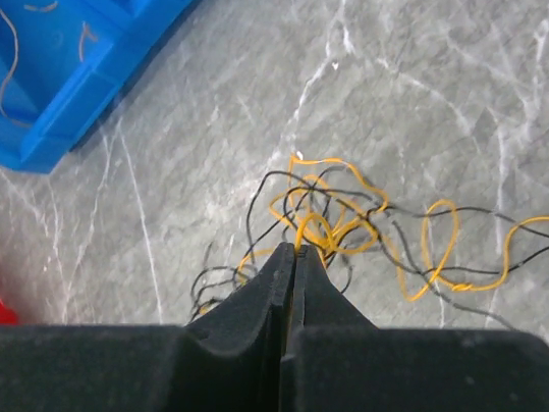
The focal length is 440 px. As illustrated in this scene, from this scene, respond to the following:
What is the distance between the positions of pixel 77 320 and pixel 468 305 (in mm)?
343

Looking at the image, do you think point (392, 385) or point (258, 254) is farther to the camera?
point (258, 254)

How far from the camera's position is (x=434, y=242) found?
0.961 feet

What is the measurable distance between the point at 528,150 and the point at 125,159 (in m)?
0.325

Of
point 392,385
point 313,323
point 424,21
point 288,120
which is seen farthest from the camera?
point 288,120

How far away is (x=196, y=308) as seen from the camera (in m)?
0.371

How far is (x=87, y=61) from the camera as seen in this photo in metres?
0.354

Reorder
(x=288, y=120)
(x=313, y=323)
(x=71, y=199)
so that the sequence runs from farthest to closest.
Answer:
(x=71, y=199) → (x=288, y=120) → (x=313, y=323)

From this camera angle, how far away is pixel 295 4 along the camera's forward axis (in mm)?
341

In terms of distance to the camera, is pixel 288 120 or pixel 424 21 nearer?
pixel 424 21

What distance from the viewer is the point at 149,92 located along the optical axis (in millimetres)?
398

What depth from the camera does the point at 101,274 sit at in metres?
0.415

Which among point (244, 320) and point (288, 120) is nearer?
point (244, 320)

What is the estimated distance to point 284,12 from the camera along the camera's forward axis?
0.345 m

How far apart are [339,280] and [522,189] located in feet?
0.454

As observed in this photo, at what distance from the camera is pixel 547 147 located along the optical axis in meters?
0.265

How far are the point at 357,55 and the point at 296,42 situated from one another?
0.050m

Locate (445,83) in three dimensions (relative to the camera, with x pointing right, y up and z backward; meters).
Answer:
(0.118, 0.084, -0.292)

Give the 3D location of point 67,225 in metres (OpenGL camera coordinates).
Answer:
(-0.194, -0.019, -0.434)

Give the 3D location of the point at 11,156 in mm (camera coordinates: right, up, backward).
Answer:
(-212, 40, -376)

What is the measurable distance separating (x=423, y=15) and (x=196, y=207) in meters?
0.229

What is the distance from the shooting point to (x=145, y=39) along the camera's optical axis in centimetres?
35.9

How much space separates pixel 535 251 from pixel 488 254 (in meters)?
0.028
